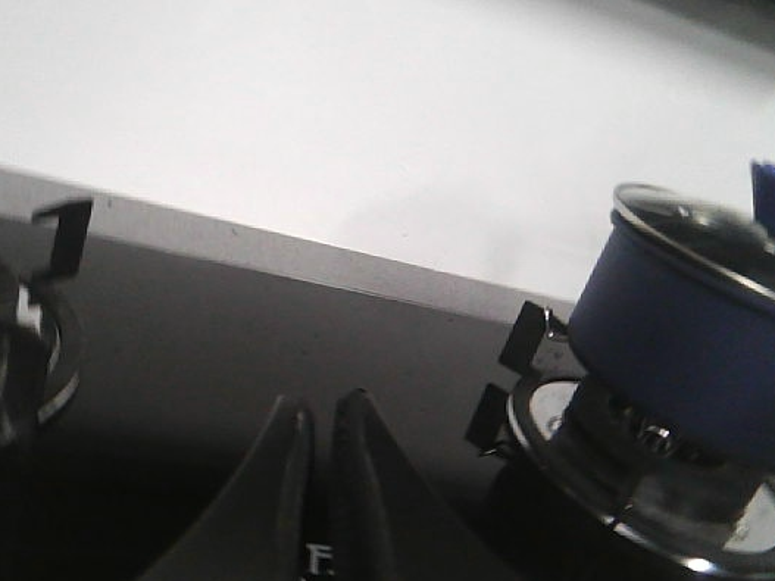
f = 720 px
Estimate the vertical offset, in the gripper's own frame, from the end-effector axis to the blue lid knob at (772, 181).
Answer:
Down 31 mm
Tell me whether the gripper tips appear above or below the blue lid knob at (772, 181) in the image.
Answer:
Below
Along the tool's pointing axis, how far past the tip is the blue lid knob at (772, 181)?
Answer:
261 mm
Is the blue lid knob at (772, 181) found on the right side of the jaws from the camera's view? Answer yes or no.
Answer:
Yes
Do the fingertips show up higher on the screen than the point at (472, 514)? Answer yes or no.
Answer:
Yes
